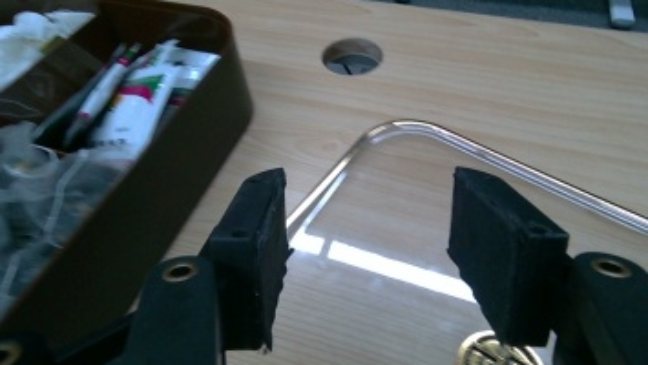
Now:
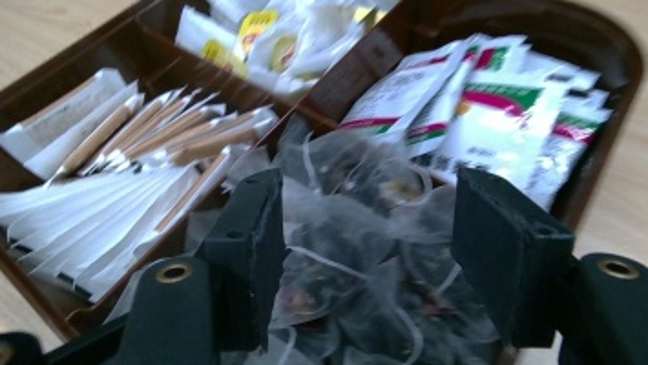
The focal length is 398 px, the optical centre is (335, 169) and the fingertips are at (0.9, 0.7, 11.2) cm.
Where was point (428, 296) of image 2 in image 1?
[32, 239]
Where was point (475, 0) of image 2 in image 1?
[163, 19]
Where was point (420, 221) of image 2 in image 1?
[36, 187]
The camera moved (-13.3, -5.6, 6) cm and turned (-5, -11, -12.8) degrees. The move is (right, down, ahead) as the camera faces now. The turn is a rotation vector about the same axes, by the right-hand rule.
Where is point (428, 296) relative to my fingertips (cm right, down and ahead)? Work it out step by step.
Same point in image 1: (32, 239)
Lens distortion: small
With the camera's turn undone = (32, 239) rotated by (5, 11, 12.8) degrees = (136, 145)
Parallax in x = 136 − 428 = -292 px
Pixels from centre = 136 − 335 = -199 px
Depth = (focal length × move right − pixels from centre × move ahead) ÷ parallax = (398 × (-13.3) − (-199) × 6) ÷ (-292) = (-5293.4 − (-1194)) ÷ (-292) = -4099.4 ÷ (-292) = 14.0 cm
Right of the camera = (x − centre x) × depth ÷ focal length = (428 − 335) × 14.0 ÷ 398 = 3.3 cm
Down from the camera = (y − centre y) × depth ÷ focal length = (296 − 169) × 14.0 ÷ 398 = 4.5 cm
From the fingertips = (right, down, depth) − fingertips = (3.3, 4.5, 14.0) − (0.9, 0.7, 11.2) = (2.4, 3.8, 2.8) cm
Between the fingers? no
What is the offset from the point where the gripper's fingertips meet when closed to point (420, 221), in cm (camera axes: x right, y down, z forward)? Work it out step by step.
Same point in image 1: (36, 187)
Lens distortion: small
With the camera's turn undone = (36, 187) rotated by (5, 11, 12.8) degrees = (146, 101)
Parallax in x = 146 − 420 = -274 px
Pixels from centre = 146 − 335 = -189 px
Depth = (focal length × move right − pixels from centre × move ahead) ÷ parallax = (398 × (-13.3) − (-189) × 6) ÷ (-274) = (-5293.4 − (-1134)) ÷ (-274) = -4159.4 ÷ (-274) = 15.2 cm
Right of the camera = (x − centre x) × depth ÷ focal length = (420 − 335) × 15.2 ÷ 398 = 3.2 cm
Down from the camera = (y − centre y) × depth ÷ focal length = (221 − 169) × 15.2 ÷ 398 = 2.0 cm
From the fingertips = (right, down, depth) − fingertips = (3.2, 2.0, 15.2) − (0.9, 0.7, 11.2) = (2.3, 1.3, 4.0) cm
Between the fingers? no
